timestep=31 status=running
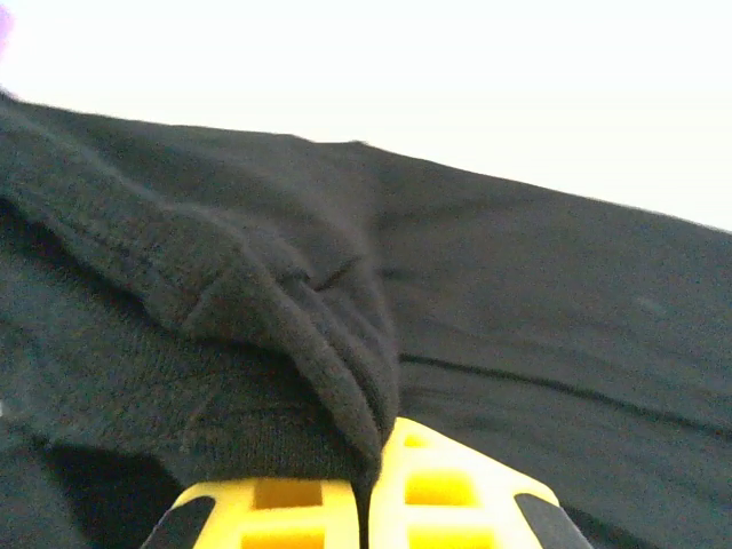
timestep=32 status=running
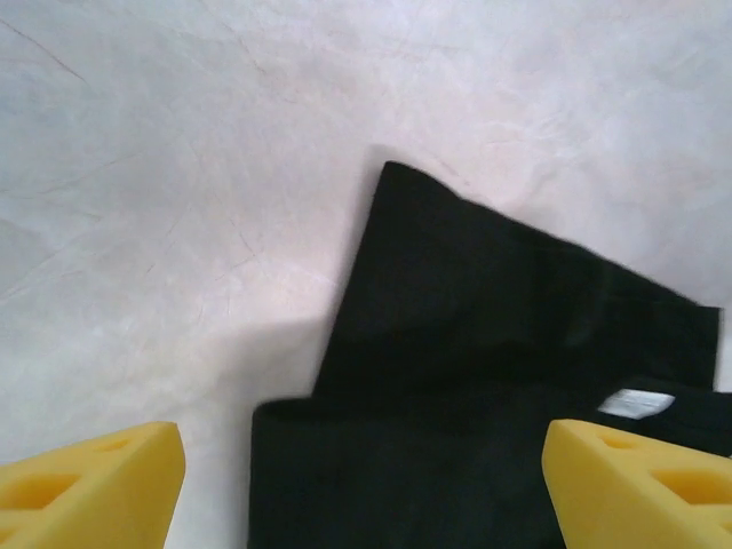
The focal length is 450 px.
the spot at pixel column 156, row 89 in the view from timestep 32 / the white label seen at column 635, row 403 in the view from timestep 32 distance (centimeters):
23.3
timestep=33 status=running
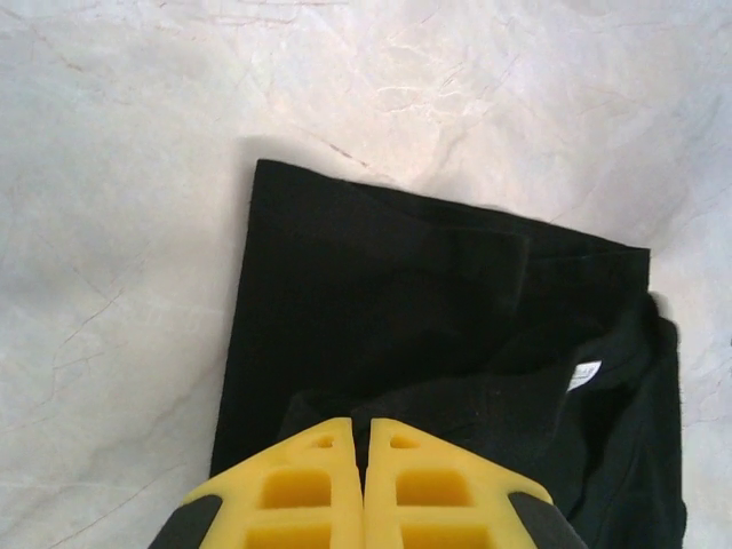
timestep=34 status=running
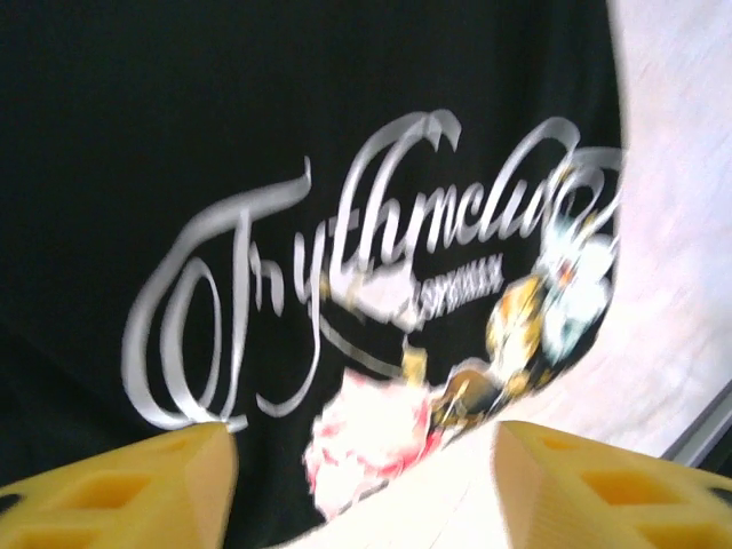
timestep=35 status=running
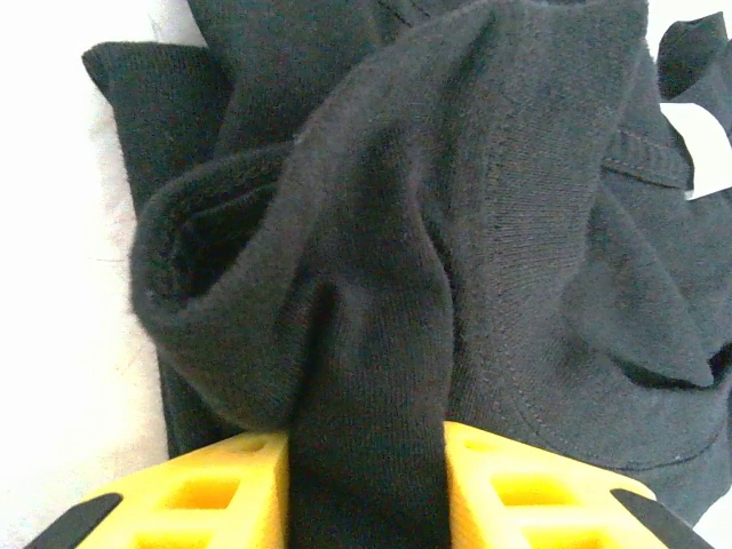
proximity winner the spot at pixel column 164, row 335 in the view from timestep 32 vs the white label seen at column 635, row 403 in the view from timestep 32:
spot at pixel column 164, row 335 in the view from timestep 32
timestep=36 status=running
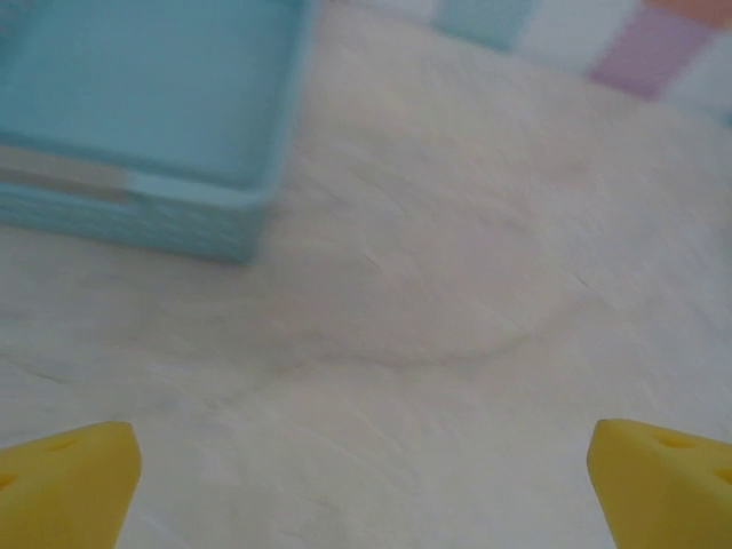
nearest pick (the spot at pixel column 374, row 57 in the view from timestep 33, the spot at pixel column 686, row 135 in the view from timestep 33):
spot at pixel column 374, row 57 in the view from timestep 33
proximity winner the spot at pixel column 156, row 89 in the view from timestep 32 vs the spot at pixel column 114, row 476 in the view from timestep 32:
spot at pixel column 114, row 476 in the view from timestep 32
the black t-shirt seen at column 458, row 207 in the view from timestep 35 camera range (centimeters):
8.5
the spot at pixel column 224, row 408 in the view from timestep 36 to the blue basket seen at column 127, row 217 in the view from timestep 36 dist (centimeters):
11.4
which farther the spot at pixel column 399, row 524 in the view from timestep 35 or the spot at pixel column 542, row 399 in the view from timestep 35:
spot at pixel column 542, row 399 in the view from timestep 35
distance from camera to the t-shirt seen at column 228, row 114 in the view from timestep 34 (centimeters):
13.7
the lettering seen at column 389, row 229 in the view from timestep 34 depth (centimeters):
16.4
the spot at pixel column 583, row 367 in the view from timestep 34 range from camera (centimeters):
25.0
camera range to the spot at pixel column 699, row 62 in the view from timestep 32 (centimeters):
30.2
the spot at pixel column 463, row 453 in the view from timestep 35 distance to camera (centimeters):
7.4
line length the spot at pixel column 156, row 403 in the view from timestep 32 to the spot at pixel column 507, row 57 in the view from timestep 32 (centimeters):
22.3
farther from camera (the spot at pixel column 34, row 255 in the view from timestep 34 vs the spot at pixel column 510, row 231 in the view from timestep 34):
spot at pixel column 510, row 231 in the view from timestep 34
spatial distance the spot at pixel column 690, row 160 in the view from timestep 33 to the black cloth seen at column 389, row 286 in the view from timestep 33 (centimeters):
28.2
